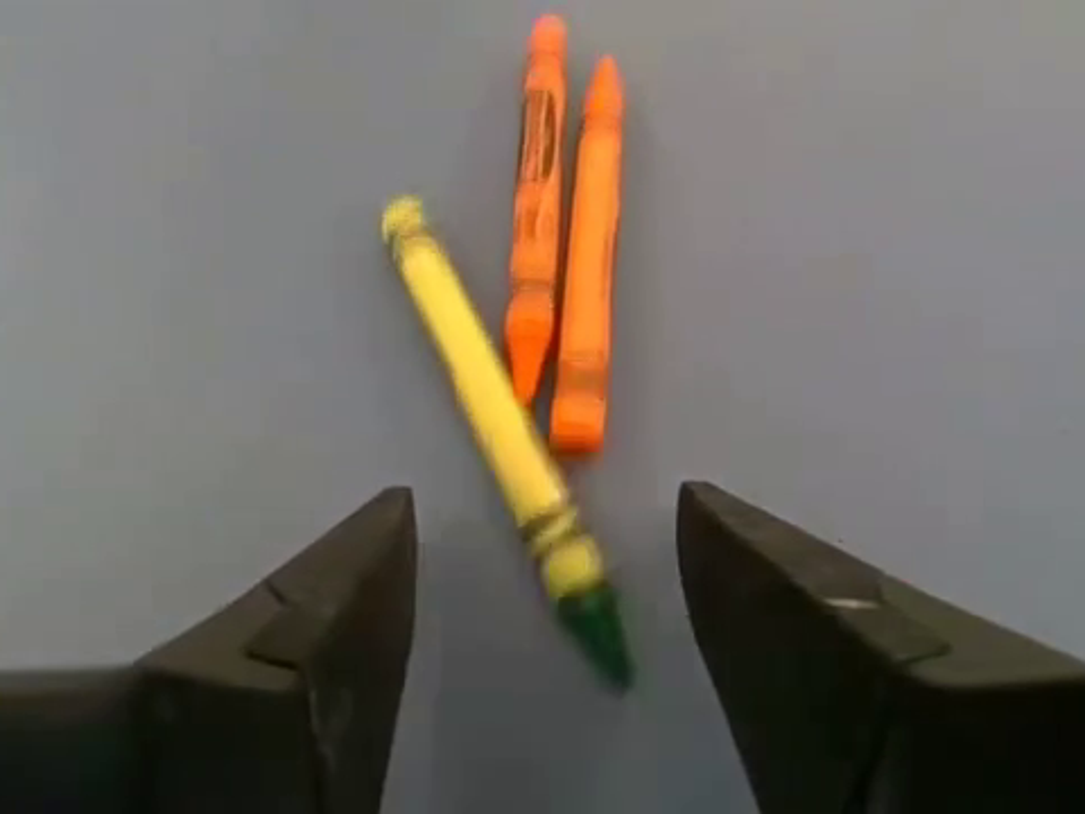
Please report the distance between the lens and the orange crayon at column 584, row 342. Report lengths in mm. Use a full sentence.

Relative to the camera, the orange crayon at column 584, row 342 sits at a depth of 124 mm.

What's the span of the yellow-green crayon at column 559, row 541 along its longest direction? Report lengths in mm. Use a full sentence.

The longest side of the yellow-green crayon at column 559, row 541 is approximately 93 mm.

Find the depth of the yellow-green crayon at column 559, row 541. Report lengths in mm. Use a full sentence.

The depth at the yellow-green crayon at column 559, row 541 is 110 mm.

